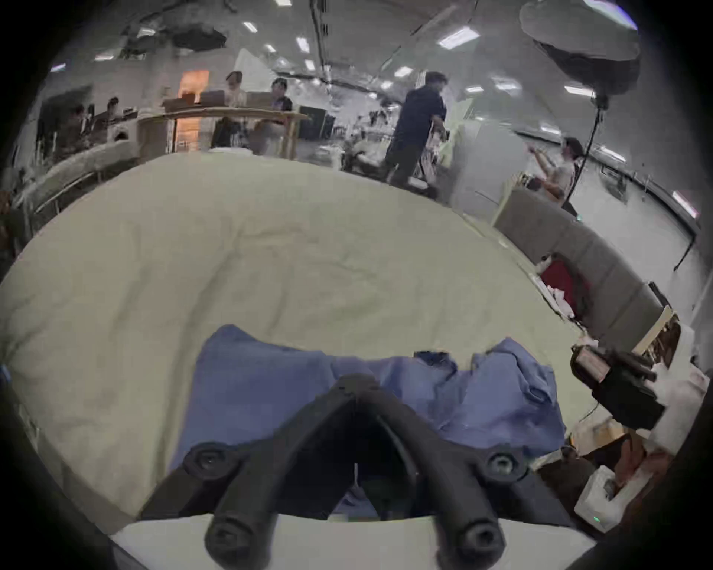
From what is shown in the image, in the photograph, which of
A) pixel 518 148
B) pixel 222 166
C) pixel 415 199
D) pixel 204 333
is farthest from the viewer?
pixel 518 148

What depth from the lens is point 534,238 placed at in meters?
0.870

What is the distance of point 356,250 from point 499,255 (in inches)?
24.92

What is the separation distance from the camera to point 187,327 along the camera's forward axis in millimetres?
161

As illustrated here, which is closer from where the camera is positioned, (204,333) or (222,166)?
(204,333)

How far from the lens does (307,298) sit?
0.806 feet

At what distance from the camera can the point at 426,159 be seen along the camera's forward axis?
2603 mm

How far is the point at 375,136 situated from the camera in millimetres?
3037

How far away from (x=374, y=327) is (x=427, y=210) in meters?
0.712

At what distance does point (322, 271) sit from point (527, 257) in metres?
1.161

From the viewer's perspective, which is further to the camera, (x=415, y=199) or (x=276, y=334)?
(x=415, y=199)

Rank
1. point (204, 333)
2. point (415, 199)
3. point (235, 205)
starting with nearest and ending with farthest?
point (204, 333) < point (235, 205) < point (415, 199)

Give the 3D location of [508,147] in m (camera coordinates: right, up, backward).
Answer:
(2.319, 2.110, -2.221)

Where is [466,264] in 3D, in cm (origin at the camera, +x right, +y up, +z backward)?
(27.6, 5.3, -49.0)

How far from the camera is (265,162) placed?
0.738 meters

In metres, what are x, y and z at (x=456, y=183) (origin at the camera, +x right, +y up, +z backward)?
(1.525, 1.571, -2.791)

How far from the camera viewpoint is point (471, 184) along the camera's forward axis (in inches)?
107.52

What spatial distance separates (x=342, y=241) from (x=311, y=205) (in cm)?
16.7

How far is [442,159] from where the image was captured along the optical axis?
2963 millimetres

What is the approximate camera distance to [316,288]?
0.867ft

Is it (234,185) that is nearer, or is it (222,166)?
(234,185)

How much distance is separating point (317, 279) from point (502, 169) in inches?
144.95

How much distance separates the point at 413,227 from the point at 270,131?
226.3 centimetres
